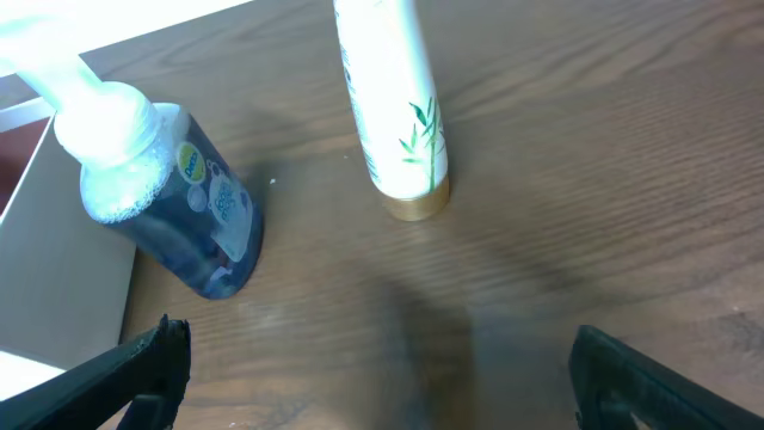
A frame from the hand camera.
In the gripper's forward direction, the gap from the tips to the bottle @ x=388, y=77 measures 4.3 inches.
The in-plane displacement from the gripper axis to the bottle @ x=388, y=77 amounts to 0.2 inches to the right and 2.2 inches up.
